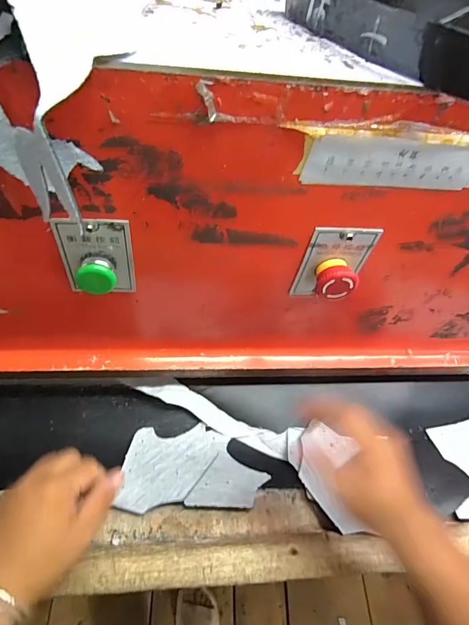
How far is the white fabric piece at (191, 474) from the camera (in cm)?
45.9
